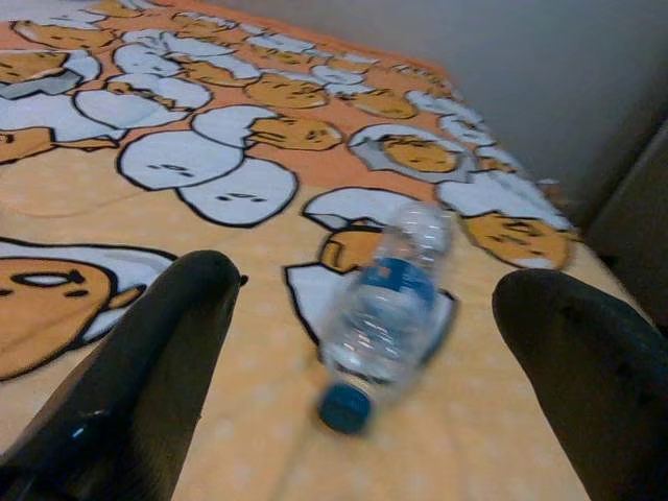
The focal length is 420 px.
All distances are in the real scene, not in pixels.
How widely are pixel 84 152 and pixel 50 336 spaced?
0.24m

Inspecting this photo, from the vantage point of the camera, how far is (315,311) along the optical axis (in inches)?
11.96

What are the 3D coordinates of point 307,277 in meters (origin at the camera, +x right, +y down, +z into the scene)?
(-0.020, 0.023, 0.332)

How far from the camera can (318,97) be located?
72.3 centimetres

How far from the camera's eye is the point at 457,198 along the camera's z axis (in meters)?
0.50

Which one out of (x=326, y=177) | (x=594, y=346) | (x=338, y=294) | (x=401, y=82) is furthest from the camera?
(x=401, y=82)

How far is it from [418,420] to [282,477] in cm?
8.6

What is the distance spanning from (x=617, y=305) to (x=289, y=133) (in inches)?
20.75

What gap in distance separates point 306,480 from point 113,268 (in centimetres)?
19.0

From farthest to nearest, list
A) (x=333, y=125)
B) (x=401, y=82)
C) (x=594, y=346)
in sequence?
(x=401, y=82)
(x=333, y=125)
(x=594, y=346)

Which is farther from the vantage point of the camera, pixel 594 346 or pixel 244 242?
pixel 244 242

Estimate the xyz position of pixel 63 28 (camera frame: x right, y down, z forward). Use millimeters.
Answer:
(-456, -371, 717)

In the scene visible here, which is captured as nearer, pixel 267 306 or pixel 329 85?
pixel 267 306

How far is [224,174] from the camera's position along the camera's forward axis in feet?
1.43

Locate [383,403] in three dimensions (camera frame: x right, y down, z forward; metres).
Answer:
(0.030, 0.093, 0.254)

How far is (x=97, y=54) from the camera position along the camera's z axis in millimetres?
642

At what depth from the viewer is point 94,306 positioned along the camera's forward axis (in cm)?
26.4

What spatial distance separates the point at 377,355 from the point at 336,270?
0.10 m

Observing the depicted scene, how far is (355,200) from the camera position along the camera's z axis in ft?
1.47

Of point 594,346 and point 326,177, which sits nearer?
point 594,346

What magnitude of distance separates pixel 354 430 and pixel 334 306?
0.10m

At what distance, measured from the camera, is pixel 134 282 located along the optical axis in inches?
11.33

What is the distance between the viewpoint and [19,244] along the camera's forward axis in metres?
0.29
